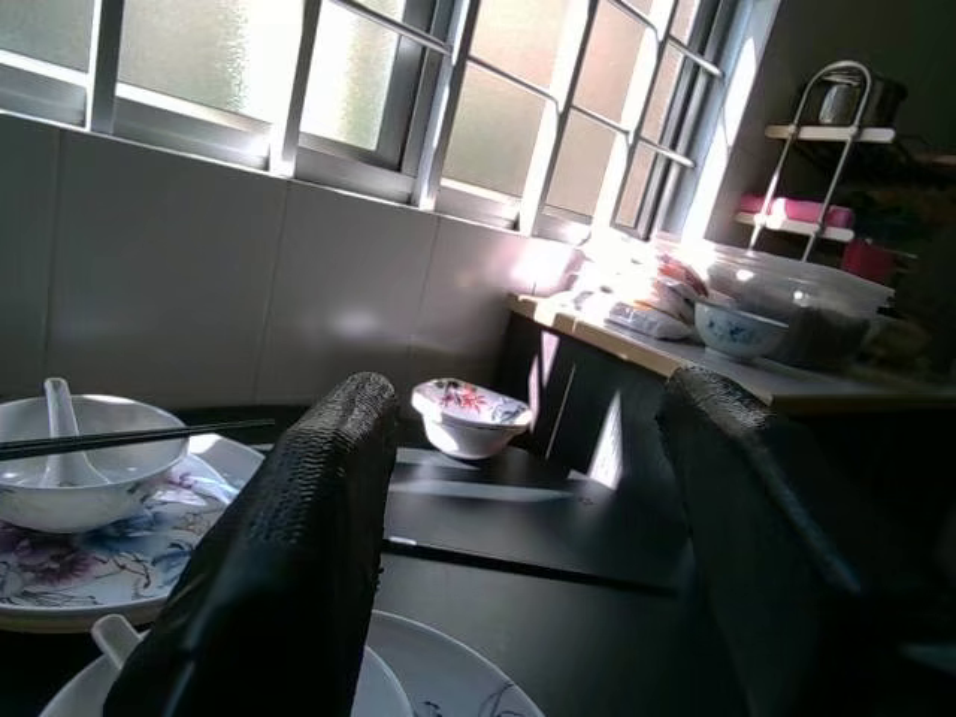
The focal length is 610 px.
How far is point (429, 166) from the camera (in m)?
0.80
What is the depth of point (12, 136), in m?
0.48
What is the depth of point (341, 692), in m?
0.07
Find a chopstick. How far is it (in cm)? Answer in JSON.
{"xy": [41, 447], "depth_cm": 36.5}
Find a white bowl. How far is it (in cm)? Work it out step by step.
Location: (738, 335)
Edge pixels: (731, 357), (742, 313)
Span in the image = sqrt((742 - 731)^2 + (357 - 313)^2) = 45 px
Physical span: about 5.8 cm
Depth = focal length * physical span / span in the image = 610 * 5.8 / 45 = 78.6 cm
